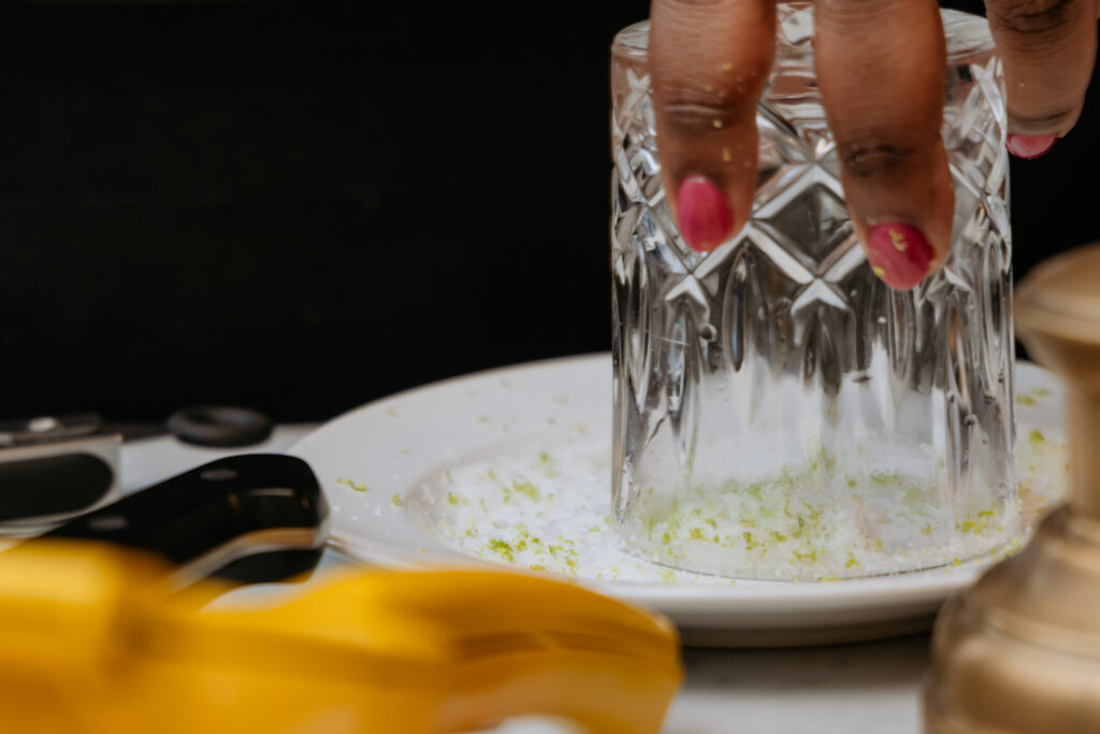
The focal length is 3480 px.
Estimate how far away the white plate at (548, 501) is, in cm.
65.4
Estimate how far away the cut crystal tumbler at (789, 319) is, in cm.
62.9
